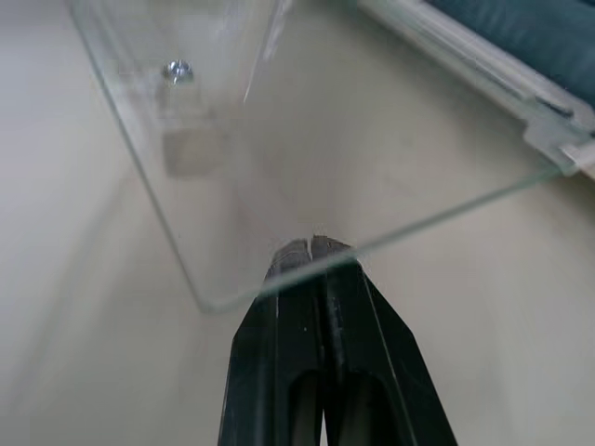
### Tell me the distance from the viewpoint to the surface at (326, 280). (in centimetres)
7.1

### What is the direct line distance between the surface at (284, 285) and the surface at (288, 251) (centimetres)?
1.1

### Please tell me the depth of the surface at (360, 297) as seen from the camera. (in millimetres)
68

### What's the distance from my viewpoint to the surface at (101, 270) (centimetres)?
13.7

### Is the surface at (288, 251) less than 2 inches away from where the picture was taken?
no

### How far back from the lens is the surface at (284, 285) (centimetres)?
6.9

